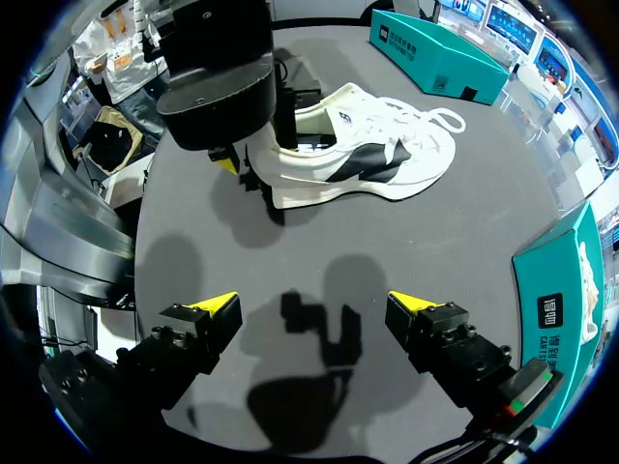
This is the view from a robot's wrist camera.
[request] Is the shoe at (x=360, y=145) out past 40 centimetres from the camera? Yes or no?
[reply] No
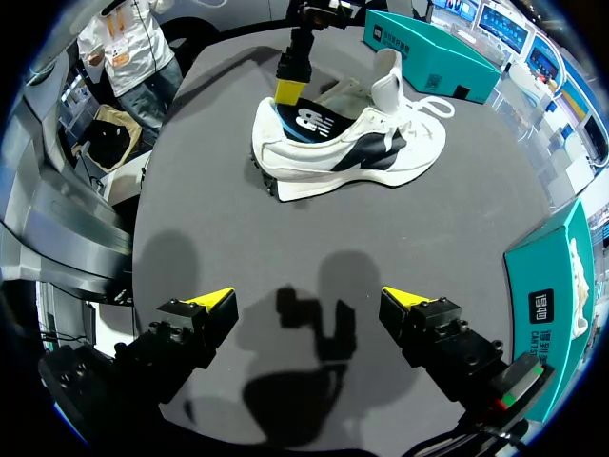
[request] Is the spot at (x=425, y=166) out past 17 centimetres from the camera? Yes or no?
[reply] Yes
